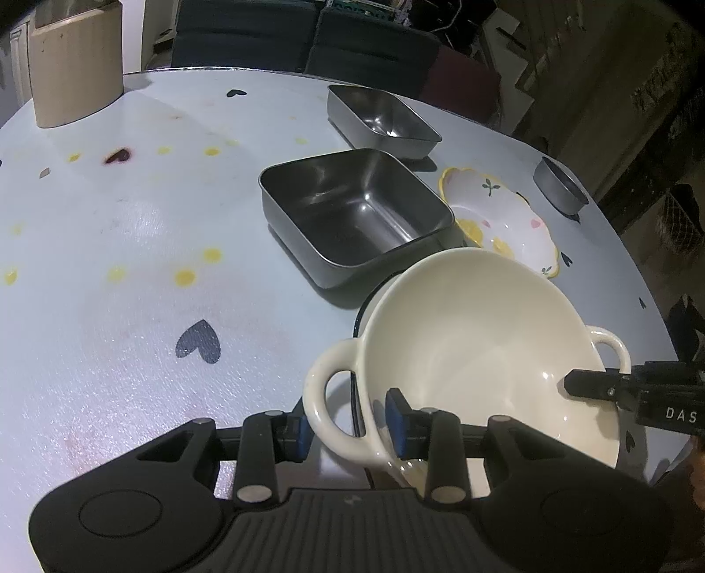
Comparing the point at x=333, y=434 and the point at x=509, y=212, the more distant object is the point at x=509, y=212.
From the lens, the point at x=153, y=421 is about 15 cm away.
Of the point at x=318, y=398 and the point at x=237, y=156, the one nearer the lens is the point at x=318, y=398.
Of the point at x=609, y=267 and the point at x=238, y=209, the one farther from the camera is the point at x=609, y=267.
